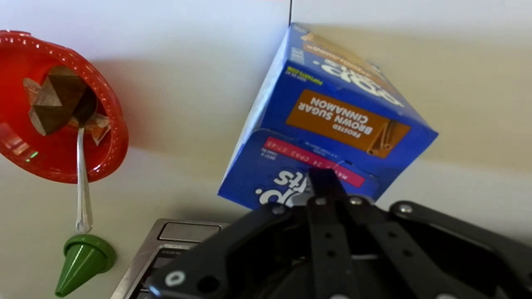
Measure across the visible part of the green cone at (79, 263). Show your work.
True span ≈ 6.3 cm
Edges: (66, 241), (89, 280)
Span in the image = sqrt((89 - 66)^2 + (280 - 241)^2) = 45 px
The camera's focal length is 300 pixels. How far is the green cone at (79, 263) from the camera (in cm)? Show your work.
Depth = focal length * true span / span in the image = 300 * 6.3 / 45 = 42.0 cm
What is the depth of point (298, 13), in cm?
26.1
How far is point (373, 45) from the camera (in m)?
0.269
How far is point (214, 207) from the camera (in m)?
0.378
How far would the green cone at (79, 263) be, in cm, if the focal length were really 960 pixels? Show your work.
Depth = focal length * true span / span in the image = 960 * 6.3 / 45 = 134.4 cm
